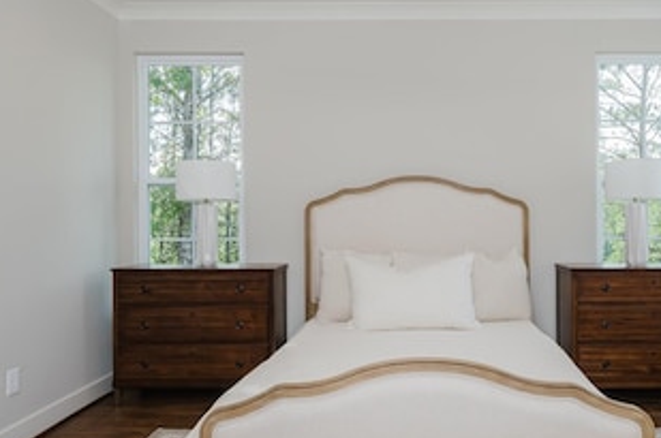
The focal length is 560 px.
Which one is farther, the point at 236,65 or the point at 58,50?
the point at 236,65

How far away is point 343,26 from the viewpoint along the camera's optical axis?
12.6 ft

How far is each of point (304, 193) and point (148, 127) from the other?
120 cm

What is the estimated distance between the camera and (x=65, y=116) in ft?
11.3

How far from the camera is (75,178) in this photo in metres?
3.55

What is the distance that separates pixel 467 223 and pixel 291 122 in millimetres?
1365

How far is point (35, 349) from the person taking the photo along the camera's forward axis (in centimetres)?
312

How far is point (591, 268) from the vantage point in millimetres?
3118

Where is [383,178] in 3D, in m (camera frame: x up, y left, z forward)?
(0.27, -0.39, 3.80)

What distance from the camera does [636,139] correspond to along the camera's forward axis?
12.0ft

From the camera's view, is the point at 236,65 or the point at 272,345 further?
the point at 236,65

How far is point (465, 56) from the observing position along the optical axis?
374 cm

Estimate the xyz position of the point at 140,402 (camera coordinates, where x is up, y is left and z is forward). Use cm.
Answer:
(-114, 114, 363)

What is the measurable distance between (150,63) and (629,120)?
3.35m

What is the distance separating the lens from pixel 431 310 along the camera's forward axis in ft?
9.36

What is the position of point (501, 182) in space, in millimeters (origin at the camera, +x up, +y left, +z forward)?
(245, -1174, 3682)

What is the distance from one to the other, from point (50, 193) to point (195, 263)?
3.37 feet

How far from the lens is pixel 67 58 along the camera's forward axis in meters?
3.49

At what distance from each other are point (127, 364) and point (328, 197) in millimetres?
1585

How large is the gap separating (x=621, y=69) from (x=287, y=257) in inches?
104
